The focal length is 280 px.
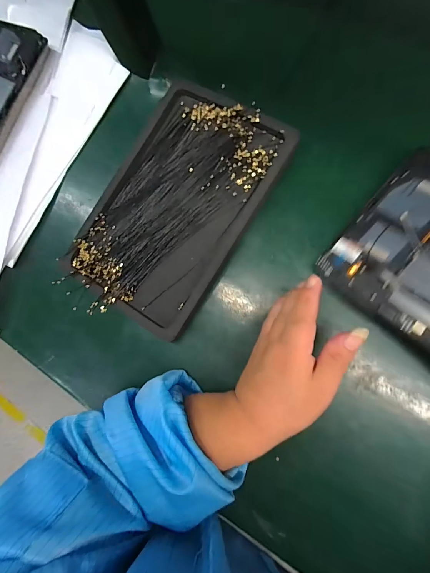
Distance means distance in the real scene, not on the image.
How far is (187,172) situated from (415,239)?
22.3 centimetres

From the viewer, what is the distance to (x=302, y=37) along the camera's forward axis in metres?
0.317

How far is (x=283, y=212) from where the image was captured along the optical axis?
0.288 m

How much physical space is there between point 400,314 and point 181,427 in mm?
192

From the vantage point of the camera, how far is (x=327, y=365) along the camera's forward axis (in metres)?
0.214

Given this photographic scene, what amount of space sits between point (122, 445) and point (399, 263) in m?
0.266

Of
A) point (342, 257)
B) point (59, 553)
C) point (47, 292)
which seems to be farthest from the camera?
point (47, 292)

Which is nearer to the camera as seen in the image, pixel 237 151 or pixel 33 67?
pixel 237 151

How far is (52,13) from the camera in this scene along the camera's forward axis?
36.3cm

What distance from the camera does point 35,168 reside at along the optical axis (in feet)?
1.116

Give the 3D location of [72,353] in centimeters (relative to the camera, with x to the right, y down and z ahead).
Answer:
(-16.0, 7.5, 31.7)

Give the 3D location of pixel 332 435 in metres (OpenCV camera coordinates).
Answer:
(0.109, 0.139, 0.265)

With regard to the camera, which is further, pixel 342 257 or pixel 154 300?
pixel 154 300

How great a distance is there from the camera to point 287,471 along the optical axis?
26.6 cm

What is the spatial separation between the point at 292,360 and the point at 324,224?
0.146 metres

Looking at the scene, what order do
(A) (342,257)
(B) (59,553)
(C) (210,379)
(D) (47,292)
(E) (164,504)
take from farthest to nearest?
(D) (47,292) → (C) (210,379) → (A) (342,257) → (E) (164,504) → (B) (59,553)

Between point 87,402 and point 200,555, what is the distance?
0.176 meters

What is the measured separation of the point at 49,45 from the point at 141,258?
30.6cm

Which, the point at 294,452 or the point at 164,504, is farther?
the point at 294,452

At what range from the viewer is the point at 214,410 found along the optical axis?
0.746 feet

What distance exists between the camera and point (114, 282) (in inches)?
11.69

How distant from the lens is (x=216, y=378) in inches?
11.24

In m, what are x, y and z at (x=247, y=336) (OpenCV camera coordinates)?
(0.032, 0.051, 0.286)
